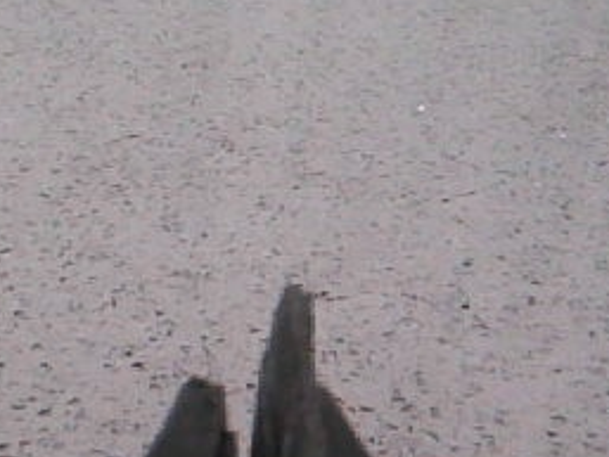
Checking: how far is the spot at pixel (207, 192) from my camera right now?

Around 0.31 m.

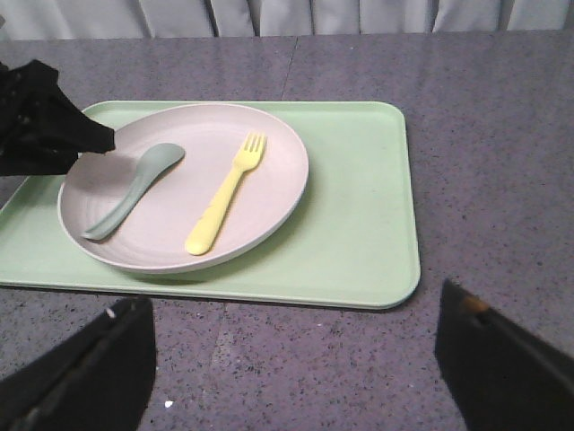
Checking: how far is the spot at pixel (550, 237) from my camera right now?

Around 0.36 m.

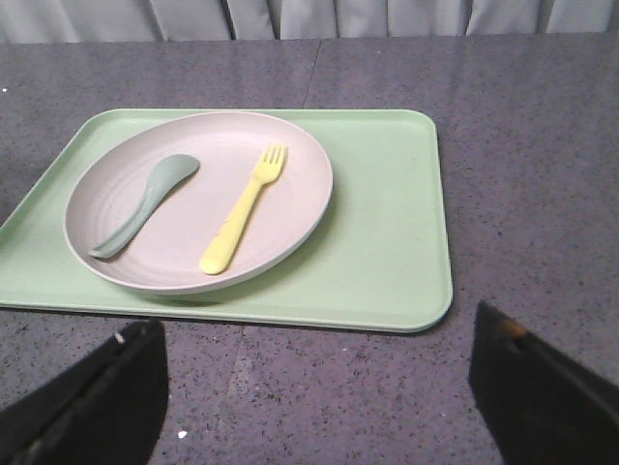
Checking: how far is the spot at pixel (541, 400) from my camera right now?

Around 0.08 m.

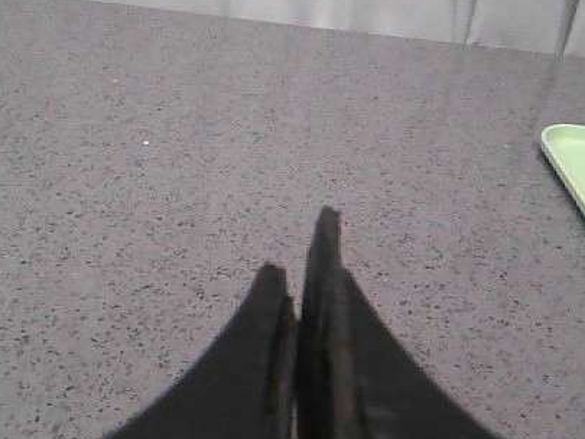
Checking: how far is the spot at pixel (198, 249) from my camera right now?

Around 0.42 m.

